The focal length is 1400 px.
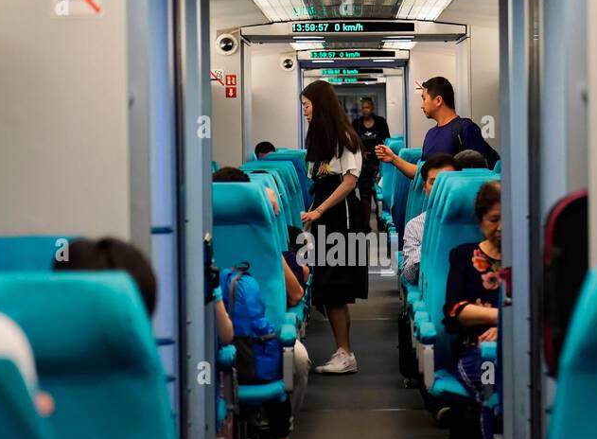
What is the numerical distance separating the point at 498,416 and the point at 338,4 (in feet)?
26.6

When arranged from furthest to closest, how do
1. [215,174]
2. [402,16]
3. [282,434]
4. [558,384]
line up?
[402,16] → [215,174] → [282,434] → [558,384]

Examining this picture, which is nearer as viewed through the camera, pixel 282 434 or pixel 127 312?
pixel 127 312

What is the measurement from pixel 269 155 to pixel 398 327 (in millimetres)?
2697

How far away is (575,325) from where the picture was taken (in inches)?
102

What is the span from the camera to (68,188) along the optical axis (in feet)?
15.1

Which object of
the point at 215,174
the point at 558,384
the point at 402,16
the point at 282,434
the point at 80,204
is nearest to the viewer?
the point at 558,384

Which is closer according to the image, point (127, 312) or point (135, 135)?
point (127, 312)

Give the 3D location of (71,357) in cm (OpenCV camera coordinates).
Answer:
(-44, 27, 274)

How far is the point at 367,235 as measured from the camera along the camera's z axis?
12.4m

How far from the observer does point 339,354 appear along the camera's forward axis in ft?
33.7

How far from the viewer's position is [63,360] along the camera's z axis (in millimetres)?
2739

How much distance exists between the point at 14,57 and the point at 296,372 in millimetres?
3254

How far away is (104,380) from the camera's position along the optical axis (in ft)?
9.07

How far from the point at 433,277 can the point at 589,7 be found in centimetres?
311

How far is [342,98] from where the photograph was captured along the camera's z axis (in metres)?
33.6

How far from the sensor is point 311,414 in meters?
8.61

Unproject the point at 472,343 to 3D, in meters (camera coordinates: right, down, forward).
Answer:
(0.82, 0.59, 6.55)

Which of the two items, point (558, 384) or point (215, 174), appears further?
point (215, 174)

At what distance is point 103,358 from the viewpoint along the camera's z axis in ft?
8.96

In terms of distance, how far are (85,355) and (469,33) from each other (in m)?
12.1

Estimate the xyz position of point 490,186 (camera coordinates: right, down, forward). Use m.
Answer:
(0.88, -0.15, 6.37)

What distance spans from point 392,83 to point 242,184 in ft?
49.2
